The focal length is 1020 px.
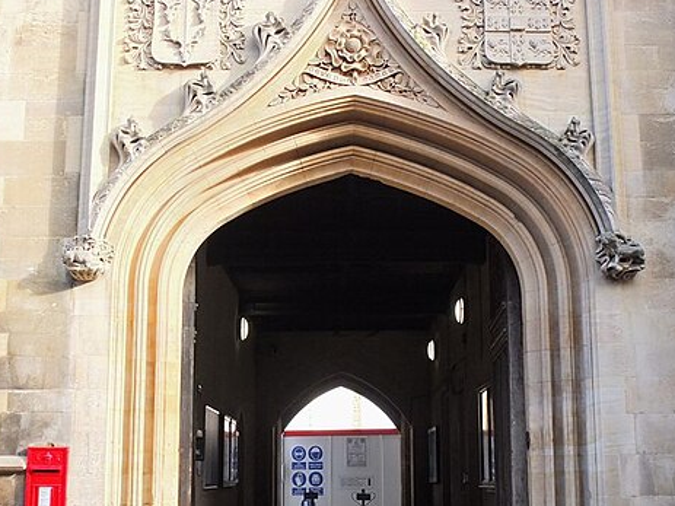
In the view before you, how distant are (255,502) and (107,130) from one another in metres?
13.6

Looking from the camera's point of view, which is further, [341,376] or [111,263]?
[341,376]

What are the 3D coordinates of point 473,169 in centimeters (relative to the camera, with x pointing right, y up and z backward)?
(94, 58, -711)

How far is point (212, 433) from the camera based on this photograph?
12721 mm

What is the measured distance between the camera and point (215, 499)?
12.7m

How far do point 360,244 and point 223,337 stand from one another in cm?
285

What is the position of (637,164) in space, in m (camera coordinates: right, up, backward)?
(2.00, 0.59, -6.83)

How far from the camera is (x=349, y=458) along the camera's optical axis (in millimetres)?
24487

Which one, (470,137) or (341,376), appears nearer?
(470,137)

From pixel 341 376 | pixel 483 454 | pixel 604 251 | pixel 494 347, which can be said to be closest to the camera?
pixel 604 251

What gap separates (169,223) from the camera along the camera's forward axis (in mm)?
6981

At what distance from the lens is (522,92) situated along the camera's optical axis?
698 centimetres

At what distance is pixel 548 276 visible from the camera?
6.94 metres

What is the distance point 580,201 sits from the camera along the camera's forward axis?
6770mm

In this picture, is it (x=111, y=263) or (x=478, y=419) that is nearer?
(x=111, y=263)

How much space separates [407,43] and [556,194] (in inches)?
56.6

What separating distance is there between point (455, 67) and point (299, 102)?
1.08 metres

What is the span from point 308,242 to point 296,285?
3.36 m

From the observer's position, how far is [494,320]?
29.2 ft

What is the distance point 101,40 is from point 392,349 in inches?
585

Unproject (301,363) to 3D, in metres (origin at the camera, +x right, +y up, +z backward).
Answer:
(-0.74, -2.27, -20.72)

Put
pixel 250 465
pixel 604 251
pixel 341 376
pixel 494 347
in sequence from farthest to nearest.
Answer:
pixel 341 376 > pixel 250 465 > pixel 494 347 > pixel 604 251

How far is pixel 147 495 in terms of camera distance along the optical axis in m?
6.58
